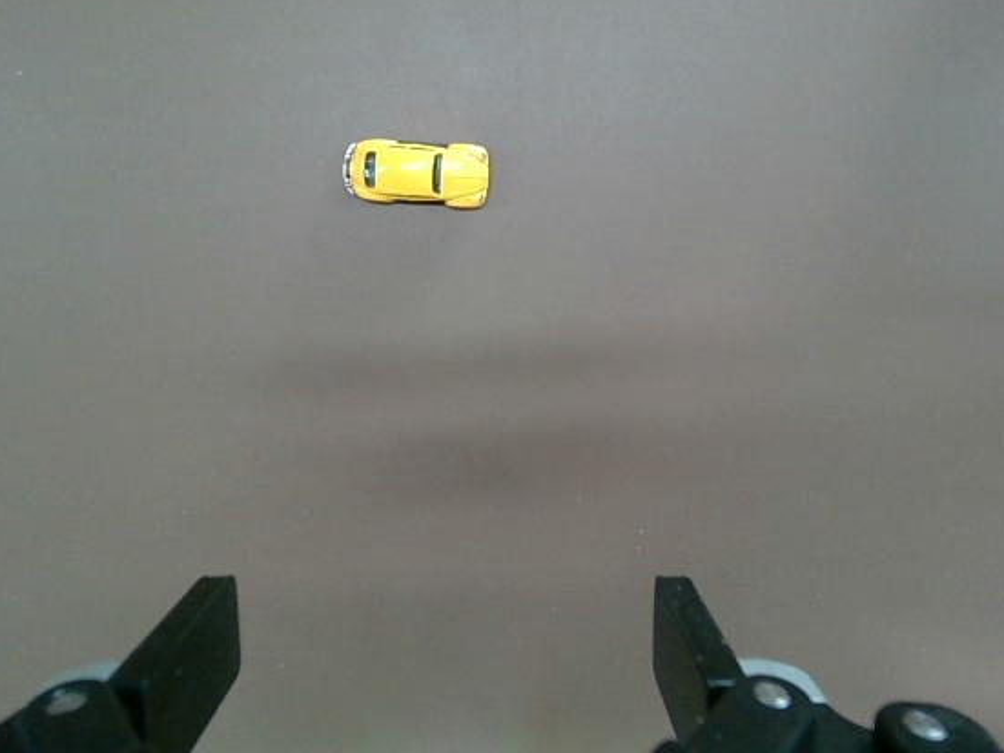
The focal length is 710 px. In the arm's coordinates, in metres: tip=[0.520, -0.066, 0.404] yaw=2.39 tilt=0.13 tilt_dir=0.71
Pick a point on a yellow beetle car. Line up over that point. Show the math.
Yellow beetle car: pixel (418, 175)
Going straight down, the gripper lands at: (487, 290)
Offset right in the picture: about -0.049 m
Offset up in the picture: about 0.091 m
Picture right, in the arm's axes = (cos(yaw), sin(yaw)) = (cos(2.39), sin(2.39)) = (-0.731, 0.683)
Picture up, in the arm's axes = (-sin(yaw), cos(yaw)) = (-0.683, -0.731)
Move = offset right * picture right + offset up * picture up = -0.049 * (-0.731, 0.683) + 0.091 * (-0.683, -0.731) = (-0.026, -0.100) m
Target = tip + move = (0.520, -0.066) + (-0.026, -0.100) = (0.494, -0.166) m
Length of the move = sqrt((-0.026)^2 + (-0.100)^2) = 0.103 m
Lined up to begin with (within 0.02 m)? 0.103 >= 0.02, so no
